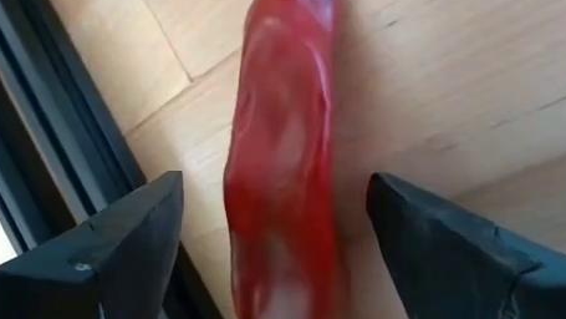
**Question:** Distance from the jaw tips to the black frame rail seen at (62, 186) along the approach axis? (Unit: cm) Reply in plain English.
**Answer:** Moving straight along its axis, the tool tip reaches the level of the black frame rail seen at (62, 186) after 3.8 cm.

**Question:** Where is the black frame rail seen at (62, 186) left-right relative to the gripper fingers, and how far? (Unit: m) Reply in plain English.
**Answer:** The horizontal offset in the image from the tool tip to the black frame rail seen at (62, 186) is 0.080 m to the left.

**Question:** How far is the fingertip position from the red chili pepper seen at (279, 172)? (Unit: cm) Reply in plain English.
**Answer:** From the fingertips, the distance to the red chili pepper seen at (279, 172) comes to 2.1 cm.

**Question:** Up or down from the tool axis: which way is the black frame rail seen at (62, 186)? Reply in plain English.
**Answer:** In gripper coordinates, the vertical direction toward the black frame rail seen at (62, 186) is down.

